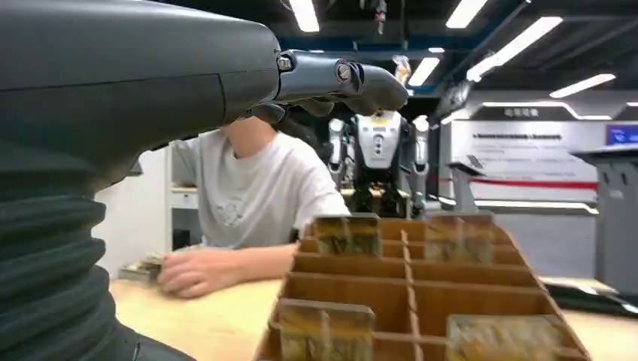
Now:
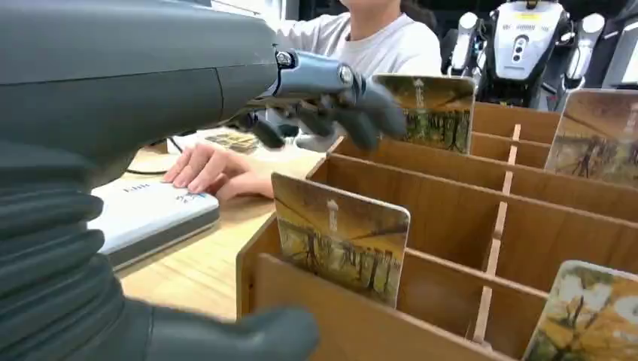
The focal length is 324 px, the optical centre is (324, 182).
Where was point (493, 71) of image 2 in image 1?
[363, 162]
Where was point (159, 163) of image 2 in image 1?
hidden
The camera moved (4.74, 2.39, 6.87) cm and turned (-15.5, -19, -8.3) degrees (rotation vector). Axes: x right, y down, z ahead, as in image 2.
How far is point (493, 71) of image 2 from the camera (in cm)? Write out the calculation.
Match in image 1: (363, 162)
Lens distortion: small
Without the rotation = (363, 162) rotated by (15.5, 19, 8.3) degrees = (497, 78)
Parallax in y = 78 - 71 = 7 px, too small to triangulate
Depth ~ 150.5 cm
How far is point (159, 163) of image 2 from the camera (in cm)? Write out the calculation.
Match in image 1: hidden, so can't triangulate
Depth ~ 45.3 cm
